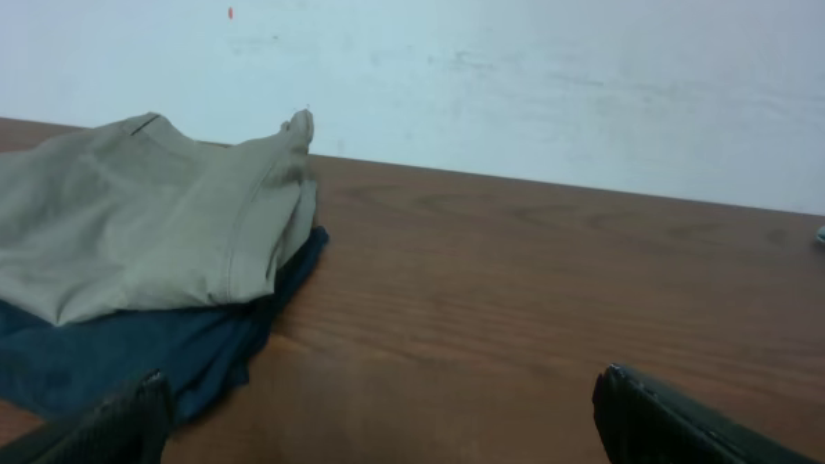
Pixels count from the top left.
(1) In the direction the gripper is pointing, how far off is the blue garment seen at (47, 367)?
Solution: 4.3 inches along the approach axis.
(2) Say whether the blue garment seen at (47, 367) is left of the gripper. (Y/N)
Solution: Y
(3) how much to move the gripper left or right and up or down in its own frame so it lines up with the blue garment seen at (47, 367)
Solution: The gripper should go 7.1 inches to the left and 3.8 inches down.
